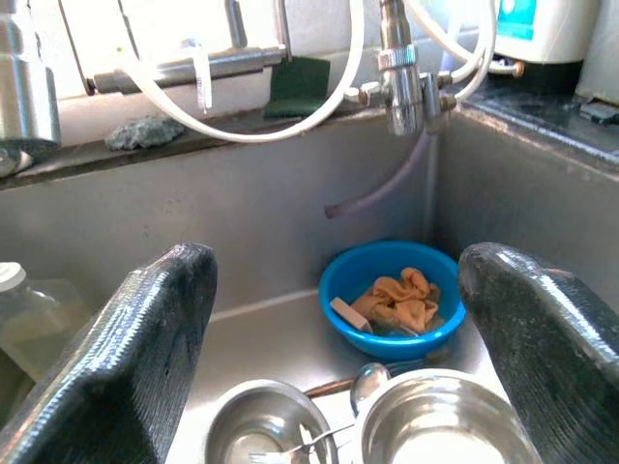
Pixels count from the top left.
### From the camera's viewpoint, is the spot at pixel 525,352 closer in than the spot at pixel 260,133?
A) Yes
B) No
A

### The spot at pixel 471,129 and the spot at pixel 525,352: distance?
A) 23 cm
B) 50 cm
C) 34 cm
C

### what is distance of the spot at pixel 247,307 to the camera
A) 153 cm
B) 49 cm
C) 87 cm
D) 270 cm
B

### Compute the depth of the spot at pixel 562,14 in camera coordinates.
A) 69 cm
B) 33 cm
B

